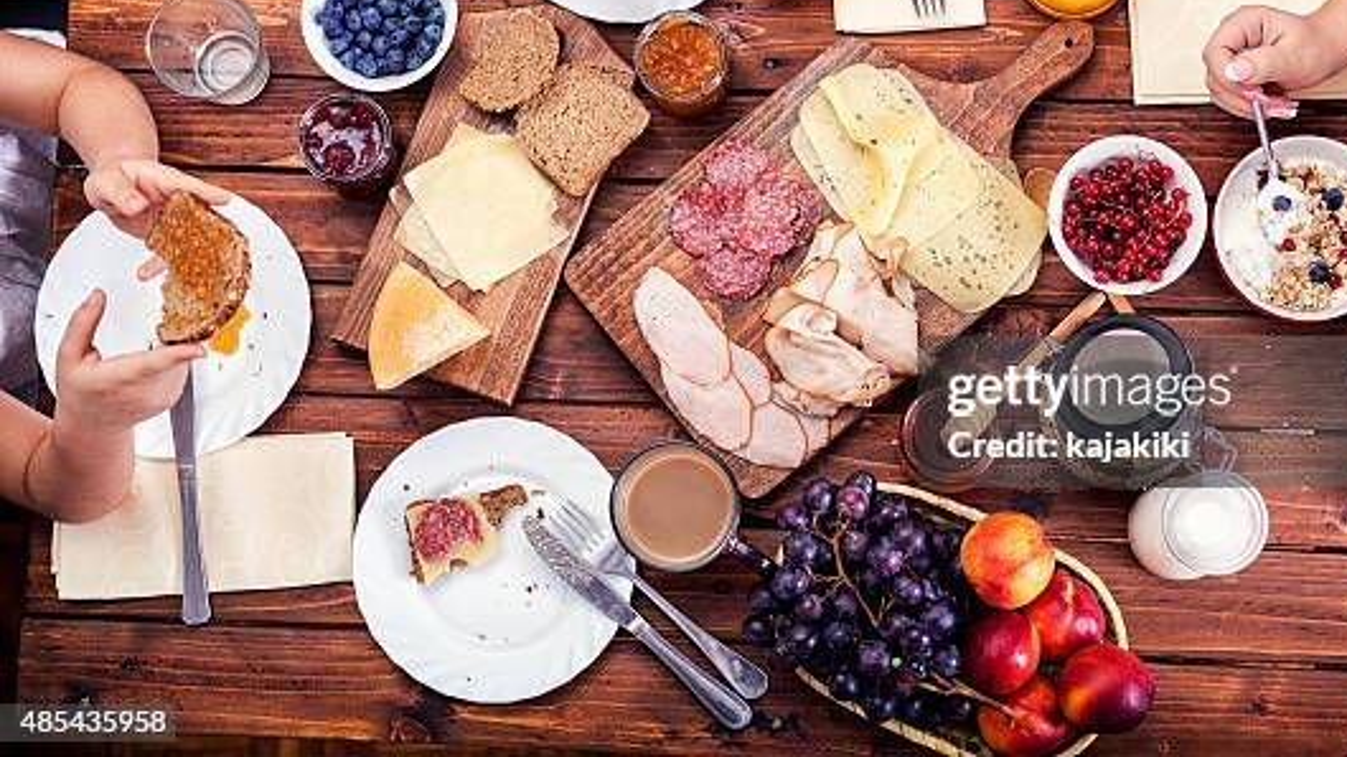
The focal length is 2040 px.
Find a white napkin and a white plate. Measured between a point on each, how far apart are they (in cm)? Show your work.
White napkin: at (237, 524), depth ≈ 157.4 cm
White plate: at (496, 595), depth ≈ 157.0 cm
Difference across the image ≈ 20.7 cm
Depth difference = 157.4 − 157.0 = 0.4 cm
Straight-line distance = √(difference across the image² + depth difference²) = √(20.7² + 0.4²) = 20.7 cm
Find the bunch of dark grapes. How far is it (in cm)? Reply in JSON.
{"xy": [867, 603], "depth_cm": 146.6}
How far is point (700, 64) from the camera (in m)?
1.60
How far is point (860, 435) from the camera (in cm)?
159.2
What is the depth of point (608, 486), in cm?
157.2
